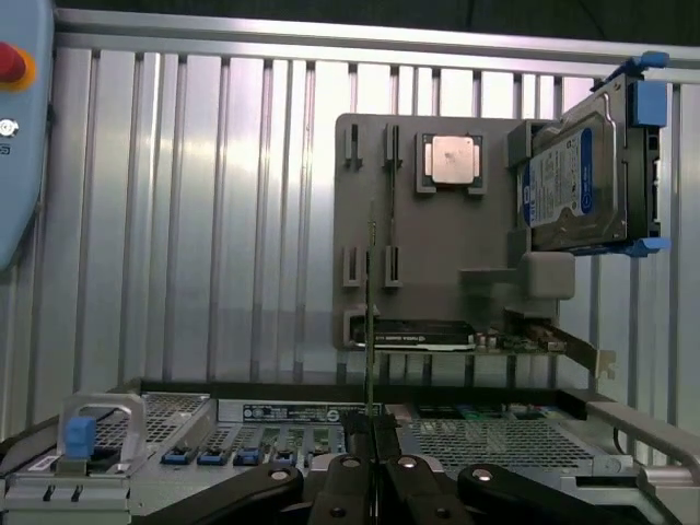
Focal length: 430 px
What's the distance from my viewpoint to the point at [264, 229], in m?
0.397 m
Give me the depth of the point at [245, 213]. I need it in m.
0.397 m
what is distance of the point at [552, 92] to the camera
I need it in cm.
41.5 cm
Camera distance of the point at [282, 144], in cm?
40.1 cm
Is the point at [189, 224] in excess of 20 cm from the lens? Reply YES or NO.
YES
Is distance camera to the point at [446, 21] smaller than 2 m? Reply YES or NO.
YES
